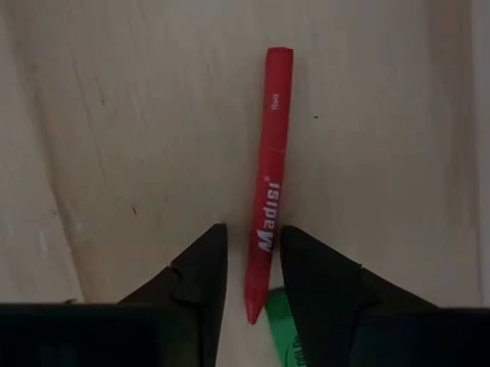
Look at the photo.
Where does the red crayon lie, in inches, relative to the point between the gripper's closed fingertips? Use camera axes x right, y down, z forward.
(0.2, -2.3, -0.5)
Work out the vector from the gripper's fingertips to the green eraser, giving x, y, z in inches along the camera axes x right, y down, z forward.
(0.3, 1.0, 0.2)
